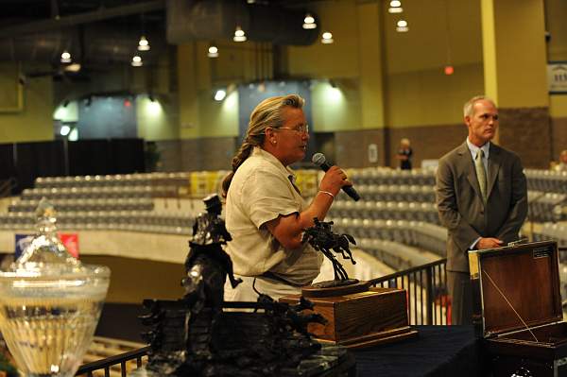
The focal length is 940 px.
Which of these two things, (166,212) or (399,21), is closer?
(166,212)

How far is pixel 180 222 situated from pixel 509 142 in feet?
18.5

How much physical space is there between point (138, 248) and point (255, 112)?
46.5 ft

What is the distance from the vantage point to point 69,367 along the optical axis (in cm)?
163

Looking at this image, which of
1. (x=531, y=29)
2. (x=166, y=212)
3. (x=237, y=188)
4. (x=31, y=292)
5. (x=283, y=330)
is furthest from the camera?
(x=166, y=212)

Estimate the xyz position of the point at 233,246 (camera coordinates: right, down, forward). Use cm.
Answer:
(-15, 18, 288)

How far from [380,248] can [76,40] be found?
14747mm

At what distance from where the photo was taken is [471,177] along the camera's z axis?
473 cm

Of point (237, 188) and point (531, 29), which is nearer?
point (237, 188)

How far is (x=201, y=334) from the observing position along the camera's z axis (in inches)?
73.5

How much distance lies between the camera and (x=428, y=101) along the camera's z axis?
72.0 ft

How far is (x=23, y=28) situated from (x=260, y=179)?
21072 mm

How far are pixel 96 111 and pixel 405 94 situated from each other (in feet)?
33.8

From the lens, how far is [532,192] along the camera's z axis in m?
10.5

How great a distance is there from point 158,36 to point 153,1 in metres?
4.14

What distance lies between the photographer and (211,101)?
85.6 ft

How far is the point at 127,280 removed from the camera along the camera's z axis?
19641 mm

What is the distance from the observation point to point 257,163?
9.27ft

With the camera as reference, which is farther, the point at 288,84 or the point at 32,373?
the point at 288,84

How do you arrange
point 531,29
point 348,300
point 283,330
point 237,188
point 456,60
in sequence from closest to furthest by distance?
1. point 283,330
2. point 348,300
3. point 237,188
4. point 531,29
5. point 456,60

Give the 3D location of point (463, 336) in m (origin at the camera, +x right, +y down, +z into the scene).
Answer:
(0.51, 0.42, 2.65)

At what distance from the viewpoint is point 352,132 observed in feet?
76.0

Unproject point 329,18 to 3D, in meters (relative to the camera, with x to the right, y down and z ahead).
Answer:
(1.15, -4.28, 23.56)
